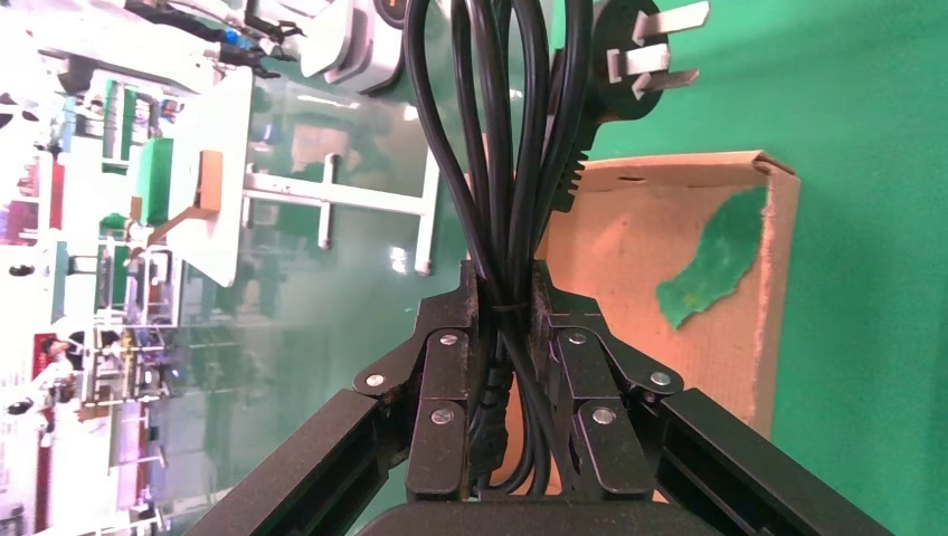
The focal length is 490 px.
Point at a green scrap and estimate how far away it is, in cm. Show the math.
Position in the image: (710, 268)
Edges: (699, 242), (742, 276)
Size in the image = √((742 - 699)² + (276 - 242)²) = 55 px
Real size ≈ 3.1 cm
Distance = focal length · real size / size in the image = 490 · 3.1 / 55 = 27.6 cm
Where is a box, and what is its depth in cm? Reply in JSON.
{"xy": [707, 360], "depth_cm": 29.5}
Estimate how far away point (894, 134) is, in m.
0.232
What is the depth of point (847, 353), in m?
0.244
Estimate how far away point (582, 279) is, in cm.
36.3
